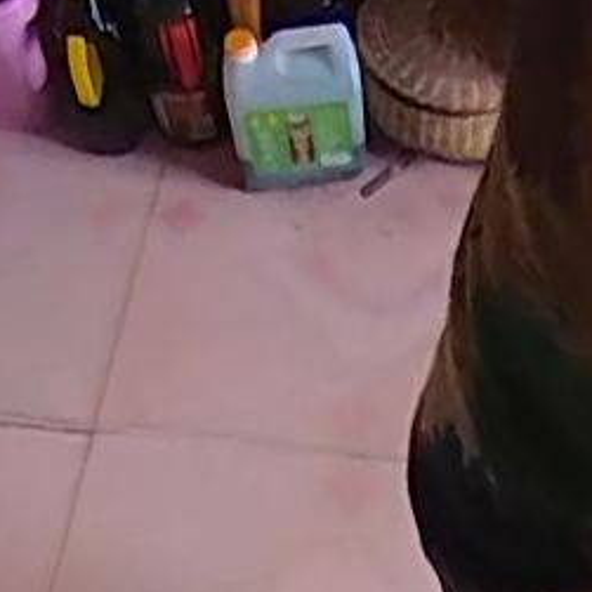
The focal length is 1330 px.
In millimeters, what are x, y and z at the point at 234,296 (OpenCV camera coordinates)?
(-73, 0, 1585)

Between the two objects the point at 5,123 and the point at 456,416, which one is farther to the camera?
the point at 5,123

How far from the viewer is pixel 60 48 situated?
166.1 cm

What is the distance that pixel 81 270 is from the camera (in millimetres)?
1698

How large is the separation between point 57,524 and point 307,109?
21.63 inches

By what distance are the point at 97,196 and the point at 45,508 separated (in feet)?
1.426

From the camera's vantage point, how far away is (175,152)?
166.8 cm

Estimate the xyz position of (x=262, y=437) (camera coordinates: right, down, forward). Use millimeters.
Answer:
(-38, 162, 1520)

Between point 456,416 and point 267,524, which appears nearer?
point 456,416

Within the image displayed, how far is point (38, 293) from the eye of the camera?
1681mm

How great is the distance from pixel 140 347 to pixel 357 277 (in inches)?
11.65

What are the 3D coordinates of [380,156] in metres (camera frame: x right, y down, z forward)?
(0.103, -0.169, 1.609)

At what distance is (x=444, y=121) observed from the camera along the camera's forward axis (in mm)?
1523

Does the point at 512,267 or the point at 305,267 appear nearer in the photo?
the point at 512,267

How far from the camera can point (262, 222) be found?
5.411 feet

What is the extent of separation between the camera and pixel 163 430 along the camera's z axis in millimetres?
1480

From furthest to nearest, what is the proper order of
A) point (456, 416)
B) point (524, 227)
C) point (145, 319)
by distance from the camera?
point (145, 319) → point (456, 416) → point (524, 227)

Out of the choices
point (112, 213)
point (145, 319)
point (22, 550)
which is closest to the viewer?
point (22, 550)

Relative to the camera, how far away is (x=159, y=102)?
1.597 metres

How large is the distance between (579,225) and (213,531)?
1.173m

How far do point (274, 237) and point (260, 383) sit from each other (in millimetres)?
199

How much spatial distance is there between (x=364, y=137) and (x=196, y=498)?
483 mm

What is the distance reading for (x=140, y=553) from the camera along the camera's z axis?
140.9cm
